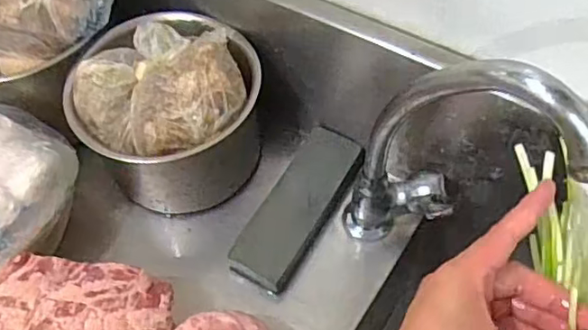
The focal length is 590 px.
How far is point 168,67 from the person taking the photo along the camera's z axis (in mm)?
466

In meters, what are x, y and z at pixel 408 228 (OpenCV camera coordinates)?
(0.099, 0.055, 0.510)

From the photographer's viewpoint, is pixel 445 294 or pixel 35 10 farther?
pixel 35 10

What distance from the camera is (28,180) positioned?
0.441 metres

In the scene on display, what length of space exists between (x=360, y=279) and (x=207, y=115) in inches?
7.19

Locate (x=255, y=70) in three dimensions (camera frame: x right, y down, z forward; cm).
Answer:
(-3.2, -7.8, 48.5)

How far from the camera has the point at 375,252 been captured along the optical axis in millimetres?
501

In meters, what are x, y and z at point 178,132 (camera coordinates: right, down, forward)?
(-0.089, -0.024, 0.450)

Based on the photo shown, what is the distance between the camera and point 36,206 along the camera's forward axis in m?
0.446

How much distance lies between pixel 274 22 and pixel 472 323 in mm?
337

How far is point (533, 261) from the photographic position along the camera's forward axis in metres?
0.375

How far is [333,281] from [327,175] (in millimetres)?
92

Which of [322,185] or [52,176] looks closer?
[52,176]

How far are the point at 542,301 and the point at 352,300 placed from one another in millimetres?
170

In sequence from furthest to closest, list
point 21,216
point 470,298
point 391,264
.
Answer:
point 391,264, point 21,216, point 470,298

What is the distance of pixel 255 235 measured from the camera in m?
0.489

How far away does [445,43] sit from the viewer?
0.429 meters

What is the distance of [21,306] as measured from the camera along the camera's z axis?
0.404 metres

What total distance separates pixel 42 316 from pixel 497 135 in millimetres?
344

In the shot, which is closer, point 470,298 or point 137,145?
point 470,298

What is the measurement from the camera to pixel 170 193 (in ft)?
1.621

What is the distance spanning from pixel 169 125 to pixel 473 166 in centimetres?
23.7

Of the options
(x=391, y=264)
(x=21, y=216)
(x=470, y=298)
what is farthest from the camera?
(x=391, y=264)
